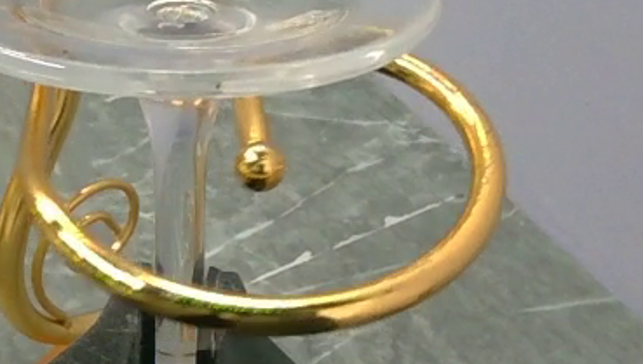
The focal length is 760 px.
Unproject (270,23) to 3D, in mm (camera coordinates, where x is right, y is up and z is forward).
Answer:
(-7, 22, 107)

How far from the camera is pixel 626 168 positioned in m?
0.497

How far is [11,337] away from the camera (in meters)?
0.449

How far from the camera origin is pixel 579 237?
0.543 m

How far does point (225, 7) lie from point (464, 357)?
0.405 m

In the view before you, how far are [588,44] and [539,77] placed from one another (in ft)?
0.156

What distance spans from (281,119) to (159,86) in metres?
0.538

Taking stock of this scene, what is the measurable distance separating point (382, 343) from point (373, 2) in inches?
15.24

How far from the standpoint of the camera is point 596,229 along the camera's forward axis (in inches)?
20.87

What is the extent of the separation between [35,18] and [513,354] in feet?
1.427

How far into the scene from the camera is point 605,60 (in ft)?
1.589

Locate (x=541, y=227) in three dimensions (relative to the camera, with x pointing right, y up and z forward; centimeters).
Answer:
(15.5, -3.3, 56.8)

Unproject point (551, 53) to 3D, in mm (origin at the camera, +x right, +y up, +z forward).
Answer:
(148, 84, 518)

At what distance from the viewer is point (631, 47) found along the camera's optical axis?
1.529 feet

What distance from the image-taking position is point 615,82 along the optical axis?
0.483 metres

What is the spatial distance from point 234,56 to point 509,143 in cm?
50.0

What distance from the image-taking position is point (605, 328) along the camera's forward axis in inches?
19.97

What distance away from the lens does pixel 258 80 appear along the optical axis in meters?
0.093
